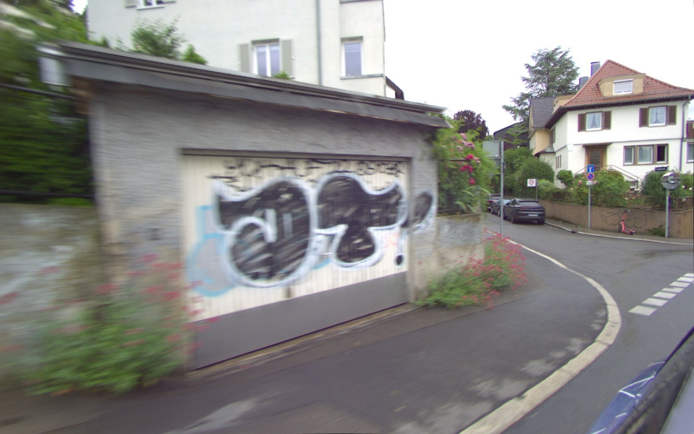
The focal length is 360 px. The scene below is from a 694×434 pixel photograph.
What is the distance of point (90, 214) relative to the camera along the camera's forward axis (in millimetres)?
3153

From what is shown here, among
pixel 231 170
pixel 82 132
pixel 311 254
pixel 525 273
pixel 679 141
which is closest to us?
pixel 82 132

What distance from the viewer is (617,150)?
28437mm

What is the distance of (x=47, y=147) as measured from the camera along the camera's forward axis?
3.09 m

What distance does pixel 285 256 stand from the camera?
4.30 metres

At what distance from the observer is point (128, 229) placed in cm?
319

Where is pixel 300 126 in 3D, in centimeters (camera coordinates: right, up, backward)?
(-49, 99, -425)

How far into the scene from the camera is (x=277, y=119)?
4042mm

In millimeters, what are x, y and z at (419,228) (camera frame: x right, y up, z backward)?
(1213, -228, -5665)

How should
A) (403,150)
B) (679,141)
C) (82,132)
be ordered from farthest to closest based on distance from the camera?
(679,141) > (403,150) > (82,132)

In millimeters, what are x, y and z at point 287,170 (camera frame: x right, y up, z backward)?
(-664, 489, -4349)

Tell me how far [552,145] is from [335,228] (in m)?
38.8

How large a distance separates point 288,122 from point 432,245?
3.15 m

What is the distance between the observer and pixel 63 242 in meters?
3.01

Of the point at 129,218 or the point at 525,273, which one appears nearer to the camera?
the point at 129,218

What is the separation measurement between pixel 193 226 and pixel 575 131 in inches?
1321

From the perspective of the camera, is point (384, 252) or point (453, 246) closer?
point (384, 252)

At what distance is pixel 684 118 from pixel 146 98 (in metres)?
36.3

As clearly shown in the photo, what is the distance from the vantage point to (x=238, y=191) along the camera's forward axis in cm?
397

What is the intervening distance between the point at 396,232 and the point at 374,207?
59cm

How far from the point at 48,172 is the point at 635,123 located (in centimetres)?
3589

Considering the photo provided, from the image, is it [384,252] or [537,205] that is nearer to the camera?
[384,252]

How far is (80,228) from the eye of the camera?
122 inches
